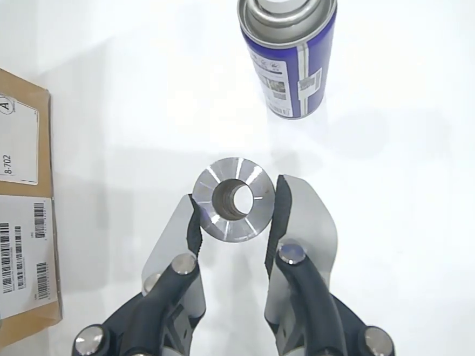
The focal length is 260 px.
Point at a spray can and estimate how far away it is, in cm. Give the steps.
Location: (291, 63)
Edge pixels: (238, 20), (333, 34)
Size in pixels = √((333 − 238)² + (34 − 20)²) = 96 px
Physical size ≈ 4.3 cm
Depth = focal length × physical size ÷ size in pixels = 260 × 4.3 ÷ 96 = 11.6 cm
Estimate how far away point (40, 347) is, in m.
0.255
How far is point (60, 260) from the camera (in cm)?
25.2
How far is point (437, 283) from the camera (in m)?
0.172
